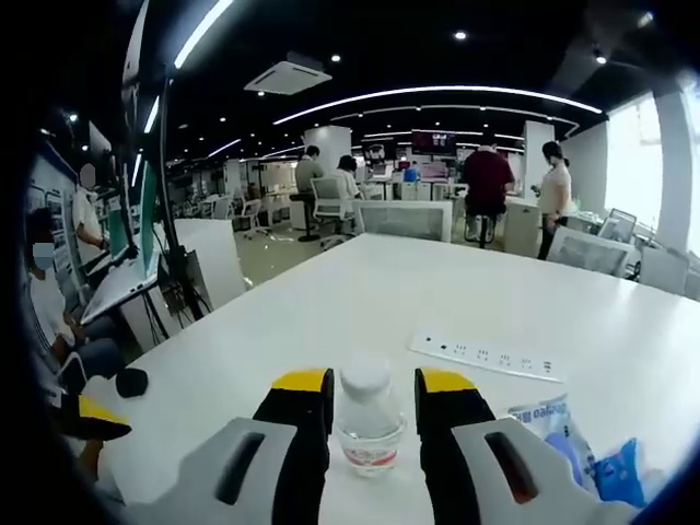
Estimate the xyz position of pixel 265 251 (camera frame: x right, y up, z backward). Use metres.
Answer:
(-1.588, 0.238, -3.259)

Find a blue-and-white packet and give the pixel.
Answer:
(569, 435)

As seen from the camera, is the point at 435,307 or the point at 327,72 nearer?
the point at 435,307

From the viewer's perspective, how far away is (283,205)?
15.030 ft

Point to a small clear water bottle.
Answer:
(365,430)

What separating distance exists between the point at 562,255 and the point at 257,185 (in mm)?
5605

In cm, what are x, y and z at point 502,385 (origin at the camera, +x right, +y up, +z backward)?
(20.7, -18.6, -28.3)

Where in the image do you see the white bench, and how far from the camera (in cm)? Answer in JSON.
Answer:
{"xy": [329, 305], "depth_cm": 52.4}

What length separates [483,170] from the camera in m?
2.03

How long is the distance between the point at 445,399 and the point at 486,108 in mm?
5464

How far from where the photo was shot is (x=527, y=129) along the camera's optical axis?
11.897 feet

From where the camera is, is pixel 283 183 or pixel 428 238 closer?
pixel 428 238

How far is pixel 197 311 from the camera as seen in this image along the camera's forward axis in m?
0.56

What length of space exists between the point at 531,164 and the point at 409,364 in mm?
5631

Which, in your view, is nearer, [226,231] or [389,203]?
[389,203]

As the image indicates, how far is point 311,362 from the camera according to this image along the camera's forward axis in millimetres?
359

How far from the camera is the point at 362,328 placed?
0.45 m

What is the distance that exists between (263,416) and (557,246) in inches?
39.82

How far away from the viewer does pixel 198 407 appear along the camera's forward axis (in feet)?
0.77

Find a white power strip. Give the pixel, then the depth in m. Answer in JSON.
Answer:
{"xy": [489, 357], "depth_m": 0.344}

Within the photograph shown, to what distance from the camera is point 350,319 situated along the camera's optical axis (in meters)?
0.47
